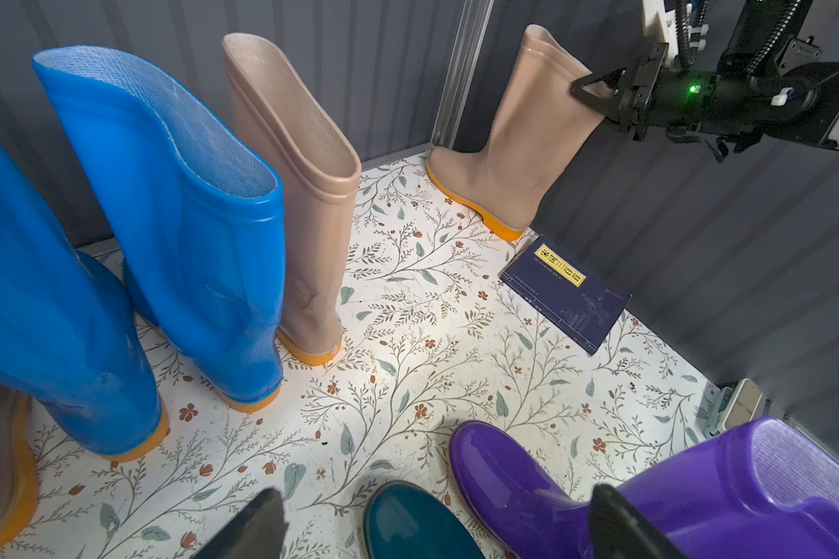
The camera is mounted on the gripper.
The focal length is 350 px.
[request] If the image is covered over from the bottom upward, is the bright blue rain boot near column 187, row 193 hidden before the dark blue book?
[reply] no
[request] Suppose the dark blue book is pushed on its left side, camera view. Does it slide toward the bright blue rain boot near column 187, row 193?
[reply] no
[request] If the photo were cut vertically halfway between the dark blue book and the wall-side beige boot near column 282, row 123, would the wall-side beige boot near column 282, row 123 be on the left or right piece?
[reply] left
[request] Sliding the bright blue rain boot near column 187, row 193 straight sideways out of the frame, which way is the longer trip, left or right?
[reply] right
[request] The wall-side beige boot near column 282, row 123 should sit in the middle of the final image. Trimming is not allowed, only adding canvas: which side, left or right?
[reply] left
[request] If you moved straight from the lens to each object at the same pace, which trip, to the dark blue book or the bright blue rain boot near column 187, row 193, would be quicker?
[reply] the bright blue rain boot
